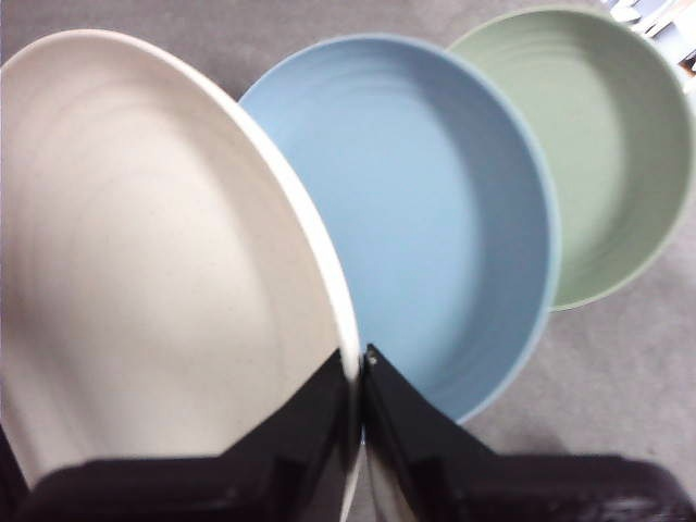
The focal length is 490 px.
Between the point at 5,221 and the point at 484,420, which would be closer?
the point at 5,221

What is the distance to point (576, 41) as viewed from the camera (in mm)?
304

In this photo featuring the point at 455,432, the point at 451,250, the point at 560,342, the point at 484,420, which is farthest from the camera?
the point at 560,342

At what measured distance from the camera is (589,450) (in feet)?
1.26

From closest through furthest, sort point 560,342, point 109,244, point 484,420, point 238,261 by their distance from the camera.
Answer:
point 238,261 → point 109,244 → point 484,420 → point 560,342

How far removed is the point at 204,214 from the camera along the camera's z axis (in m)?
0.16

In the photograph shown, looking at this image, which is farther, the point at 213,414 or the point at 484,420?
the point at 484,420

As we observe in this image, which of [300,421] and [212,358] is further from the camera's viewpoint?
[212,358]

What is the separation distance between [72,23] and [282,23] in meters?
0.18

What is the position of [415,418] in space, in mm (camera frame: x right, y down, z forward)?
(11, 29, 91)

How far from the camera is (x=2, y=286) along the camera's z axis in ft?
0.67

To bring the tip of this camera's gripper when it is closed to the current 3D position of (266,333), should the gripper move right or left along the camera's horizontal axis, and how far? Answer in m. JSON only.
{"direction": "left", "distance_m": 0.028}

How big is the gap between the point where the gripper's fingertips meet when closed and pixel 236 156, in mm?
67

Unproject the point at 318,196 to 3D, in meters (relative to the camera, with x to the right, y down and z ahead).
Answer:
(-0.022, -0.037, 0.278)

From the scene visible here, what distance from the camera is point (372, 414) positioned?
0.10m

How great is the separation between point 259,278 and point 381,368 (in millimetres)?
56

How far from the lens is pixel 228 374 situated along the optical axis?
0.548 feet

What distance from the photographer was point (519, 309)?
20.9 cm

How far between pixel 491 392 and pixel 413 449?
0.14 metres

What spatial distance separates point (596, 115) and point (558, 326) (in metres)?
0.19

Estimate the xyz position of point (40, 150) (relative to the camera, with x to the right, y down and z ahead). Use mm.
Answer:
(-112, -39, 176)

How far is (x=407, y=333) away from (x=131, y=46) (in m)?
0.18

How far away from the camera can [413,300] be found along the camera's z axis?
0.26 meters

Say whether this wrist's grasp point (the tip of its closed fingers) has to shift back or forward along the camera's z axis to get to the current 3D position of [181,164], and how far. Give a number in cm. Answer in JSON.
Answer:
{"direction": "forward", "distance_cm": 2.3}

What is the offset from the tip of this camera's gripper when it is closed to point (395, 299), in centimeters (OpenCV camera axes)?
(2.1, -0.7, 12.9)

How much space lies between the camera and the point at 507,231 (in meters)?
0.22

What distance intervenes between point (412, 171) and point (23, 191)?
167 millimetres
